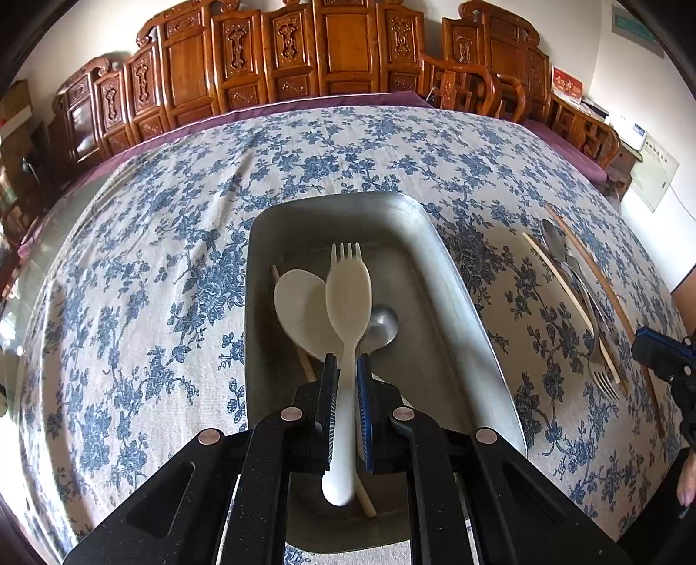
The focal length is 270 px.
Measured from the camera, the closer of the white rice paddle at (299, 307) and the metal spoon bowl at (382, 324) is the white rice paddle.
Along the camera's viewing axis, the cream plastic spoon at (348, 300) is 154 millimeters out.
Pixel (177, 287) sits deeper in the scene than pixel (402, 468), by 139 millimeters.
Comparing how far pixel (470, 368) and pixel (342, 79) are from the camera, the nearer is pixel (470, 368).
